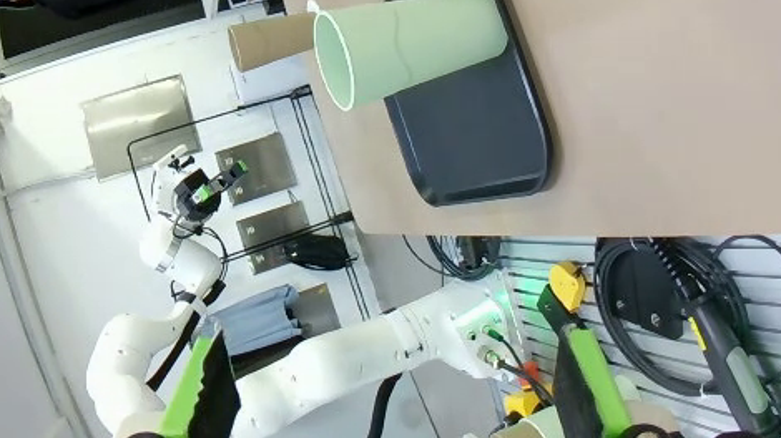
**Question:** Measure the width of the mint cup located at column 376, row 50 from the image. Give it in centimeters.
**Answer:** 7.2

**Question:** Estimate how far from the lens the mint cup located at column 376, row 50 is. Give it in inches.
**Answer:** 18.5

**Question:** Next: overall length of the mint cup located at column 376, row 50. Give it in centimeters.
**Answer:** 16.9

